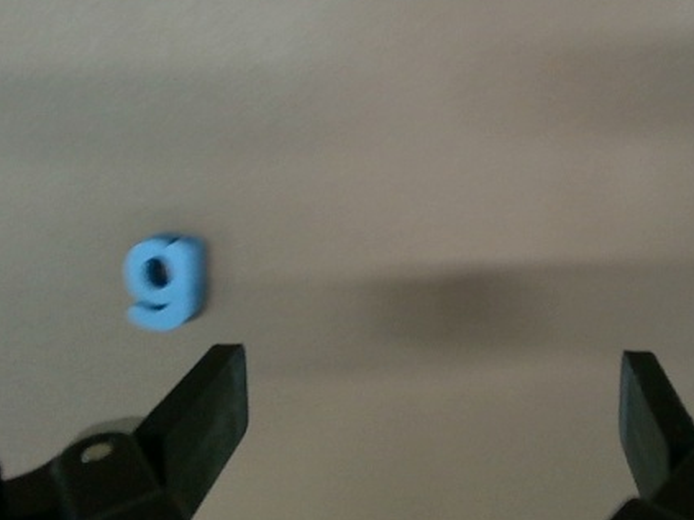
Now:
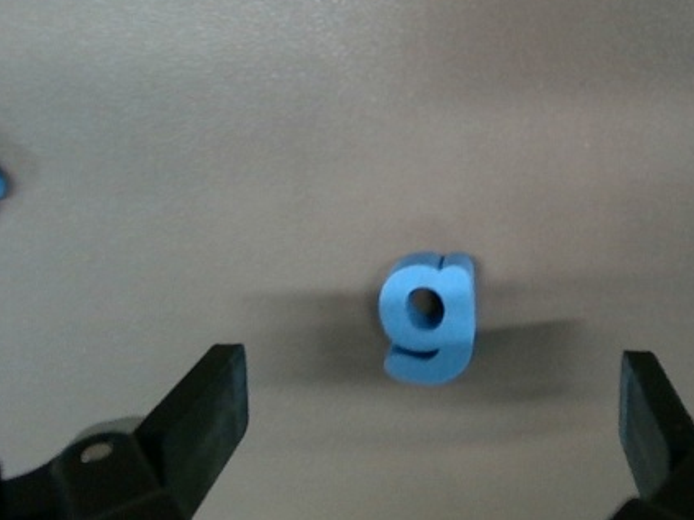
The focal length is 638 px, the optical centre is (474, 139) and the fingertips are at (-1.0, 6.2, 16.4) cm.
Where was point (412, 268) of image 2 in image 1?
[147, 243]
